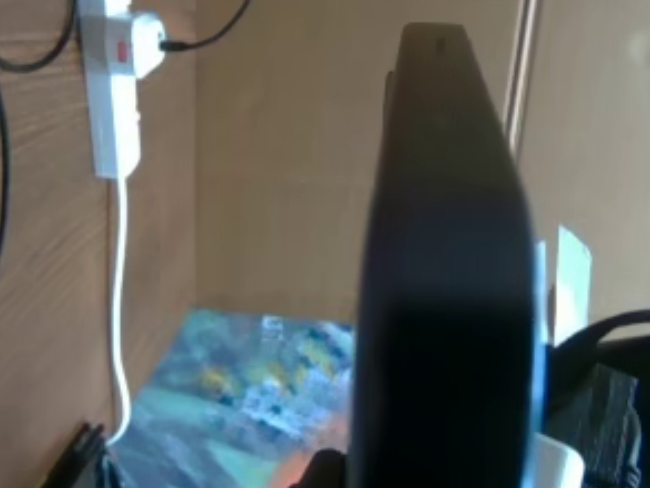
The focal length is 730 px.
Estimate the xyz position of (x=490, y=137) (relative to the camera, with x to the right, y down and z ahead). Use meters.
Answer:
(0.017, -0.011, 0.073)

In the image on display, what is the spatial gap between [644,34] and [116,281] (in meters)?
0.73

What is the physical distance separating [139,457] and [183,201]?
498 mm

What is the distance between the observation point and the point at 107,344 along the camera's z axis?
77.0 cm

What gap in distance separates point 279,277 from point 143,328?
0.27m

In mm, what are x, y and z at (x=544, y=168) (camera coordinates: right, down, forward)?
(311, -107, 1003)

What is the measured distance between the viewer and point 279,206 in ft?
3.50

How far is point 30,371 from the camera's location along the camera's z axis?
60.0 centimetres

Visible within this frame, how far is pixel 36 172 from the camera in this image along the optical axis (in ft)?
1.90

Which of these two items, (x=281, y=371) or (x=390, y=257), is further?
(x=281, y=371)

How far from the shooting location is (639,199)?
39.57 inches

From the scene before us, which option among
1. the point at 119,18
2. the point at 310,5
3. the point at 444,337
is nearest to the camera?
the point at 444,337

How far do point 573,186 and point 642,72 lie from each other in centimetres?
17.9

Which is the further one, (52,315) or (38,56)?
(52,315)

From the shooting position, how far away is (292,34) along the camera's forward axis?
978 mm

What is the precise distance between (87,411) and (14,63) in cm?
35.9

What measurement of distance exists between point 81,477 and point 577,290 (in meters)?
0.73

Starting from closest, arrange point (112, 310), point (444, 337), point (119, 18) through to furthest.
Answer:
point (444, 337)
point (119, 18)
point (112, 310)

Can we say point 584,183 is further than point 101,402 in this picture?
Yes

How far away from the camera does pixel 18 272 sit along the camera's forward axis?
56.6 centimetres

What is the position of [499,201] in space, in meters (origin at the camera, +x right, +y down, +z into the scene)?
(0.015, -0.004, 0.060)

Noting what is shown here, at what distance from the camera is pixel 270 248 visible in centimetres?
109.2

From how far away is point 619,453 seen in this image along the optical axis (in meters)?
0.23
